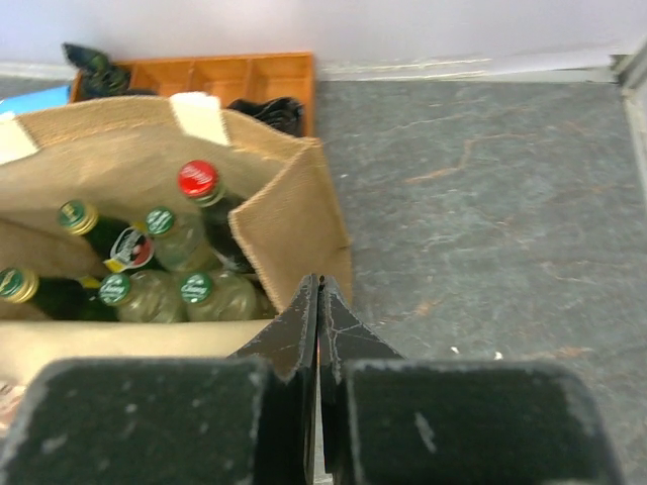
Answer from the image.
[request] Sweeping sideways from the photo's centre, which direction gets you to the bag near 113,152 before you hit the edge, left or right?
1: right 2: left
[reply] 2
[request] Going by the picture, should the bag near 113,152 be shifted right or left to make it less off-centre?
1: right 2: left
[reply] 1
